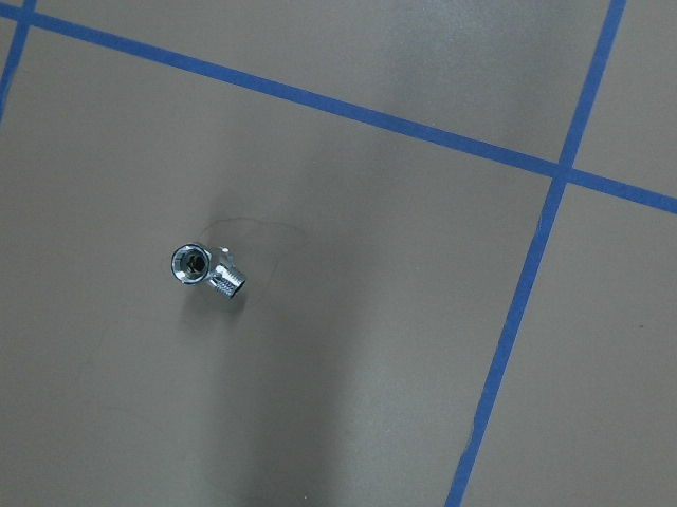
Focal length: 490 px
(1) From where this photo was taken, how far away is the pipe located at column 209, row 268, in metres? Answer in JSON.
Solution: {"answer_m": 0.299}
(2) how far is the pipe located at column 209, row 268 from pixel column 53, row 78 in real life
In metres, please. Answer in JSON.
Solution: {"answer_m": 0.197}
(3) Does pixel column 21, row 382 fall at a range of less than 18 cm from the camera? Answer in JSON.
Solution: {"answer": false}
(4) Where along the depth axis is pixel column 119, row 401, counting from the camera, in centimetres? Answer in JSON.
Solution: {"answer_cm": 35.8}
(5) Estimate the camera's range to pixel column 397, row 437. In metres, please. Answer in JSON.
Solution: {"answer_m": 0.345}
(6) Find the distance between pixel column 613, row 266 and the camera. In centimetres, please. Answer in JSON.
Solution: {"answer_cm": 33.3}
